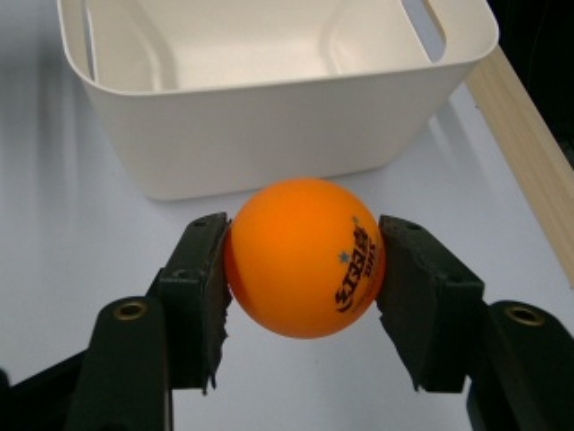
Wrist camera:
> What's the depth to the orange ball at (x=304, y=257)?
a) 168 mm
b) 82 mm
b)
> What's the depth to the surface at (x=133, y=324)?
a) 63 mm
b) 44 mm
a)
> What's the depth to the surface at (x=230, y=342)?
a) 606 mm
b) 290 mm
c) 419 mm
b)
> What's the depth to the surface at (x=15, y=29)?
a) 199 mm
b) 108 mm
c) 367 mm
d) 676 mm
c)
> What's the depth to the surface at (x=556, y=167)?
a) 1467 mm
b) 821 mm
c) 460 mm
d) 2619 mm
c)
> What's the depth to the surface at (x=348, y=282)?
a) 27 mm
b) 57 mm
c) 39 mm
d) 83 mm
d)
